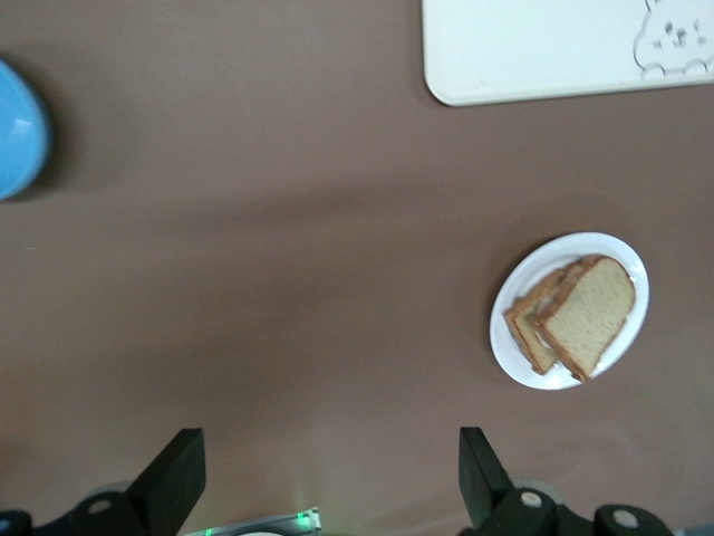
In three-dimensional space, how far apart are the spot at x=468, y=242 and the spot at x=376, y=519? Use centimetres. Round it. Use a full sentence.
The estimated distance from the spot at x=376, y=519 to the spot at x=468, y=242 is 44 centimetres.
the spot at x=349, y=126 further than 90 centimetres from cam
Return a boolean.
false
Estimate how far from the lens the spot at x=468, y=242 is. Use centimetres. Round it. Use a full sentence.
The range from the camera to the spot at x=468, y=242 is 52 centimetres.
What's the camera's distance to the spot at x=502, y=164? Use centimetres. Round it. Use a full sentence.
Relative to the camera, the spot at x=502, y=164 sits at a depth of 50 centimetres.
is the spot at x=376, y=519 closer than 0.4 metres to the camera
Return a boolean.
false
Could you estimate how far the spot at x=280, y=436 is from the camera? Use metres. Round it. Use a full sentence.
The spot at x=280, y=436 appears at a camera distance of 0.57 metres.
